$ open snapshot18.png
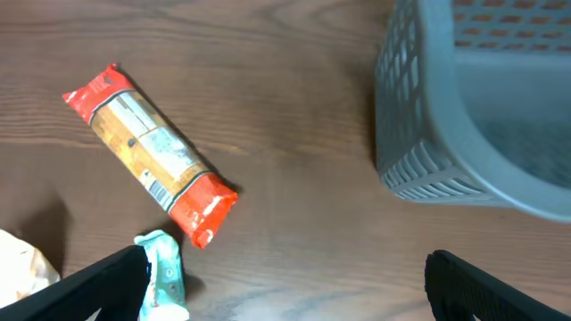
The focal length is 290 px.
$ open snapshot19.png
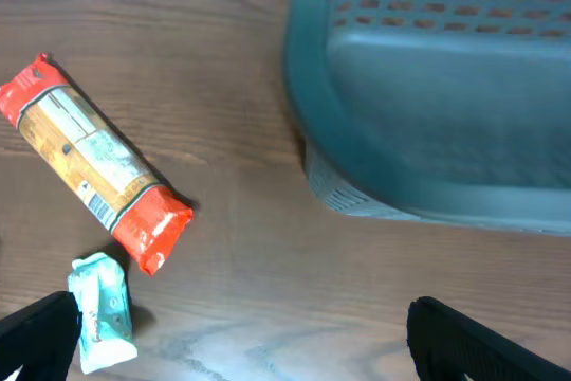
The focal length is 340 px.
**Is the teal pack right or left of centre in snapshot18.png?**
left

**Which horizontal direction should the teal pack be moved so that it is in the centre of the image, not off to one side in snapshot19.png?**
right

